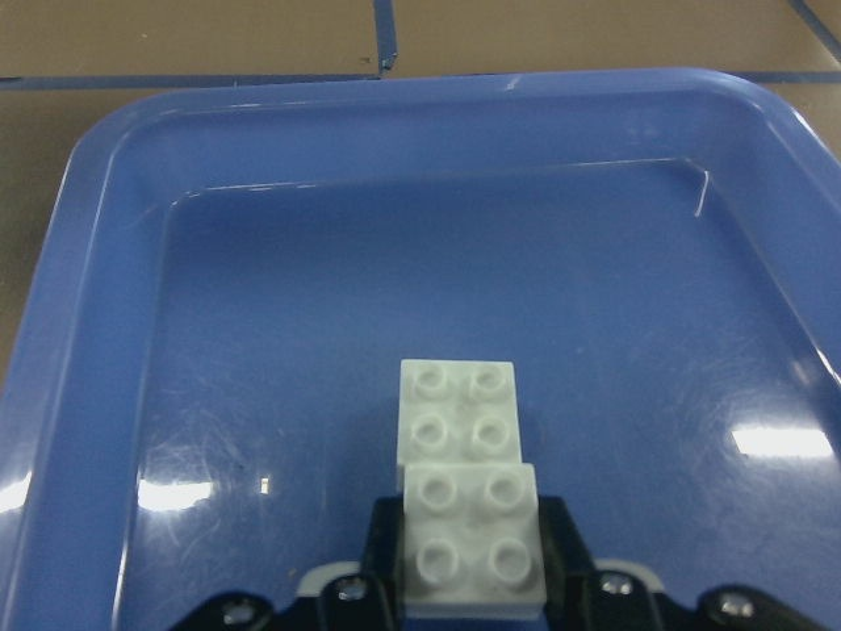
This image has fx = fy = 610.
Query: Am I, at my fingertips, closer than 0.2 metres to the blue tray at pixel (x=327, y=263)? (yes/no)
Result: yes
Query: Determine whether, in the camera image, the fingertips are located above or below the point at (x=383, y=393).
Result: below
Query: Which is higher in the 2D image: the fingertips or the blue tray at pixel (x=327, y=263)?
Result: the blue tray at pixel (x=327, y=263)
